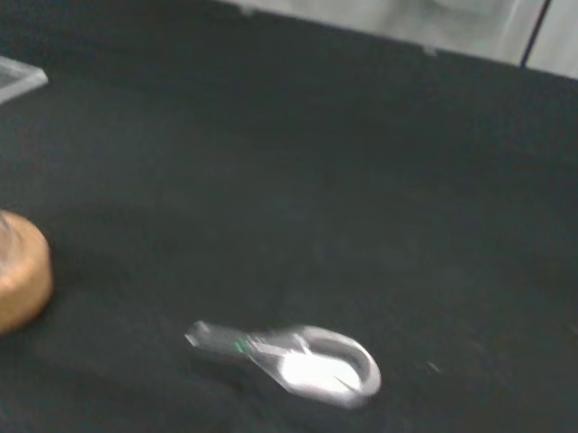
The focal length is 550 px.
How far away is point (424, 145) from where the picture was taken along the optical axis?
57.6 centimetres

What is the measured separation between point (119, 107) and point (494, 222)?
0.366m

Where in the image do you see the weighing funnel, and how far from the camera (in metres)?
(297, 356), 0.312 metres

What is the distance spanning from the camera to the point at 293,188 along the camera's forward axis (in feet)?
1.555

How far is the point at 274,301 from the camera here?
35.9 cm

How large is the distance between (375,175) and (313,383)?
9.95 inches

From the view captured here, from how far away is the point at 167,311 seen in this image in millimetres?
339

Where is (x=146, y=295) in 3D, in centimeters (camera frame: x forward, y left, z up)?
(34.8, 8.9, -4.9)

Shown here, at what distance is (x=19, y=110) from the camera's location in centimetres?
51.3

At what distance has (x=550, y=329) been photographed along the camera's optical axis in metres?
0.376

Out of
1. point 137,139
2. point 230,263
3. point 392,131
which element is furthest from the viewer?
point 392,131

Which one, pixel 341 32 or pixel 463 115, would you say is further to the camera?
pixel 341 32

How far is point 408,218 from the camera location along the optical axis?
46.1 centimetres

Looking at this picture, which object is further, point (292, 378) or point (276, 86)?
point (276, 86)

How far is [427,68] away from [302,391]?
585mm

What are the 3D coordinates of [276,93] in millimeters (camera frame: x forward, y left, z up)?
(632, 14, 141)

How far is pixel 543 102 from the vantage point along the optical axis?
28.66 inches

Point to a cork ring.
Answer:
(14, 270)

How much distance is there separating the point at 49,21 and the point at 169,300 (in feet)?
1.711
